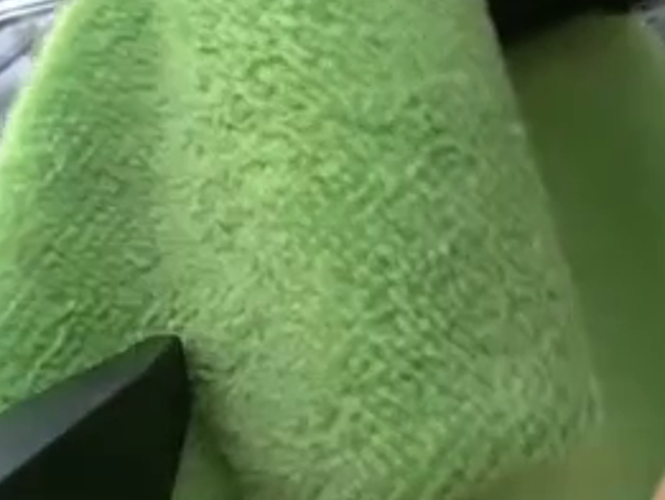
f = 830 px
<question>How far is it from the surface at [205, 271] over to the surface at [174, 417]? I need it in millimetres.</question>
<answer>18mm</answer>
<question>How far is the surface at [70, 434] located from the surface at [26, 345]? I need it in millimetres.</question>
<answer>30mm</answer>
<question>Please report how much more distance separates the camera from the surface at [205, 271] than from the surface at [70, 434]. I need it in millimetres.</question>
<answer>28mm</answer>
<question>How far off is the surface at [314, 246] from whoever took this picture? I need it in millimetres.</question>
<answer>102mm</answer>
